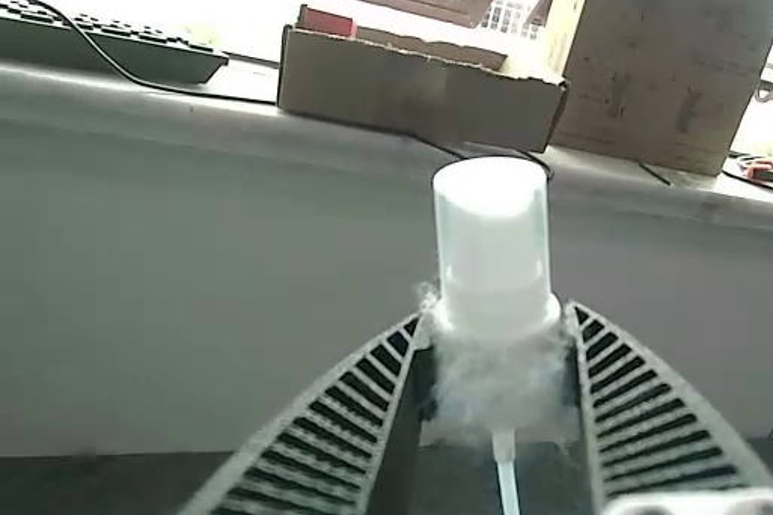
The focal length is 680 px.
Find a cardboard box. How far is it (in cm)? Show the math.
Location: (665, 15)
Endpoints: (551, 12), (755, 85)
Size in pixels = sqrt((755 - 551)^2 + (85 - 12)^2) = 217 px
True size: about 19.2 cm
Depth = focal length * true size / size in pixels = 680 * 19.2 / 217 = 60.2 cm
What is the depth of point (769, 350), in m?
0.69
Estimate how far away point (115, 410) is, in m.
0.49
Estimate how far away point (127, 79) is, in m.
0.42
